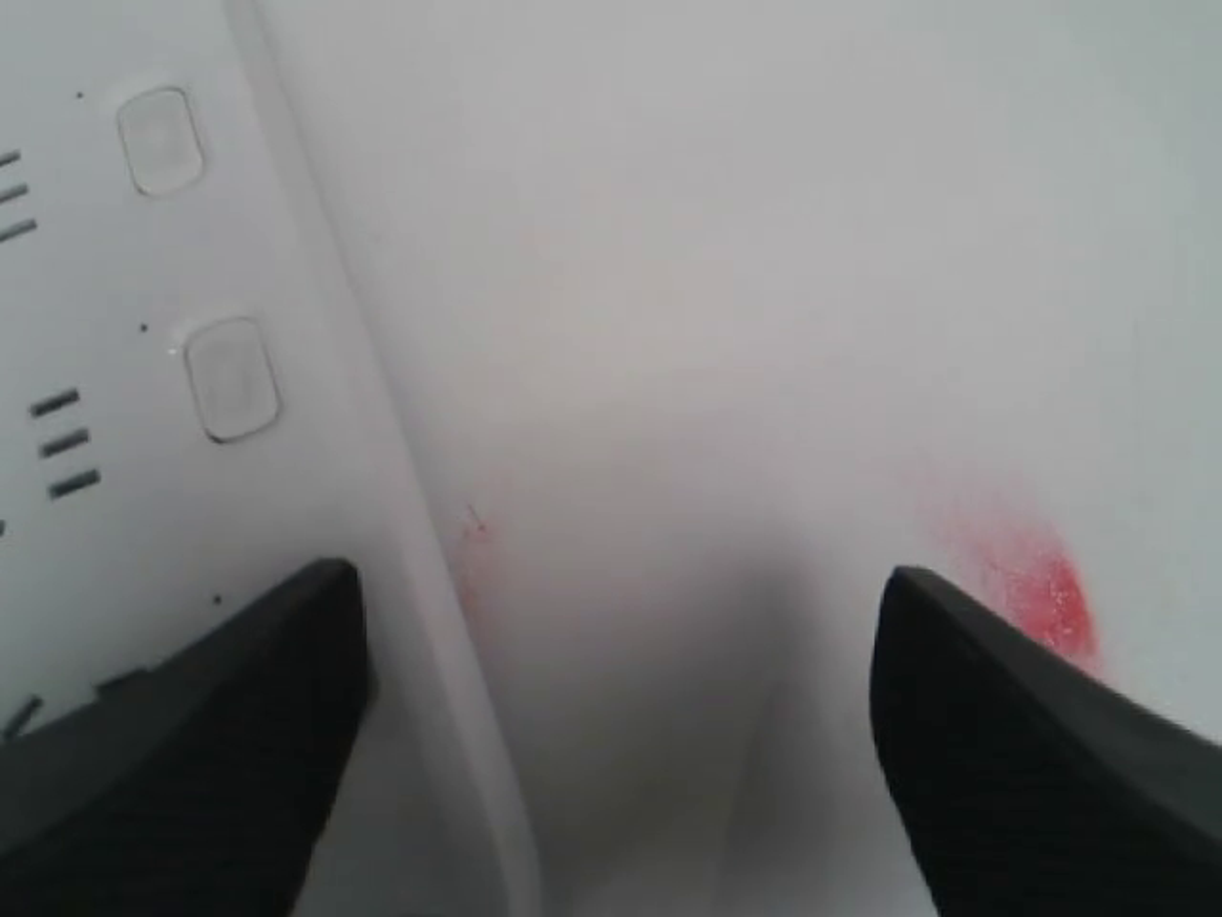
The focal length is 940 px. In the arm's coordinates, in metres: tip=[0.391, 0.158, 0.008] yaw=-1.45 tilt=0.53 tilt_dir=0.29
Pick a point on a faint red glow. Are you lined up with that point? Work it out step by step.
Faint red glow: at (1035, 583)
Spot straight below the gripper: (632, 663)
Offset right in the picture ≈ 0.061 m
Offset up in the picture ≈ 0.013 m
Picture right, in the arm's axes = (cos(yaw), sin(yaw)) = (cos(-1.45), sin(-1.45)) = (0.121, -0.993)
Picture up, in the arm's axes = (-sin(yaw), cos(yaw)) = (0.993, 0.121)
Move = offset right × picture right + offset up × picture up = 0.061 × (0.121, -0.993) + 0.013 × (0.993, 0.121) = (0.020, -0.059) m
New position = tip + move = (0.391, 0.158) + (0.020, -0.059) = (0.411, 0.099) m
Length of the move = √(0.020² + (-0.059)²) = 0.062 m
Lined up (within 0.02 m)? 0.062 ≥ 0.02, so no
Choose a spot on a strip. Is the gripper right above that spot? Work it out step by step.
Strip: at (113, 499)
Spot straight below the gripper: (632, 663)
Offset right in the picture ≈ -0.068 m
Offset up in the picture ≈ 0.022 m
Picture right, in the arm's axes = (cos(yaw), sin(yaw)) = (cos(-1.45), sin(-1.45)) = (0.121, -0.993)
Picture up, in the arm's axes = (-sin(yaw), cos(yaw)) = (0.993, 0.121)
Move = offset right × picture right + offset up × picture up = -0.068 × (0.121, -0.993) + 0.022 × (0.993, 0.121) = (0.014, 0.070) m
New position = tip + move = (0.391, 0.158) + (0.014, 0.070) = (0.405, 0.228) m
Length of the move = √(0.014² + 0.070²) = 0.071 m
Lined up (within 0.02 m)? 0.071 ≥ 0.02, so no
